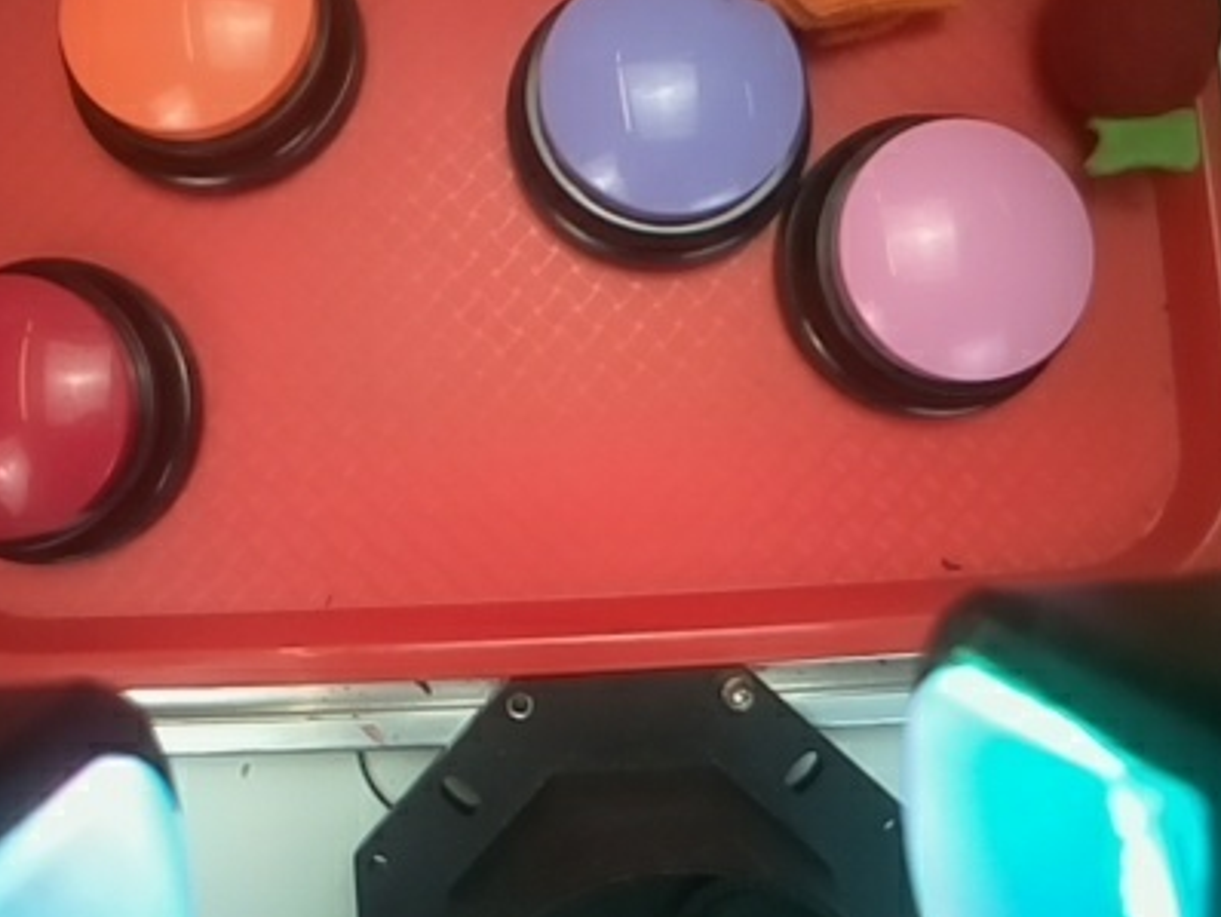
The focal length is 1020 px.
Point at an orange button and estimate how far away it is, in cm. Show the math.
Pixel: (185, 4)
Endpoints: (59, 15), (317, 15)
Size in pixels = 317 - 59 = 258 px
True size: about 7.3 cm
Depth = focal length * true size / size in pixels = 1020 * 7.3 / 258 = 28.9 cm
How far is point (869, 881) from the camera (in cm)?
25.7
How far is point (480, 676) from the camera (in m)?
0.282
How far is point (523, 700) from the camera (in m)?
0.278
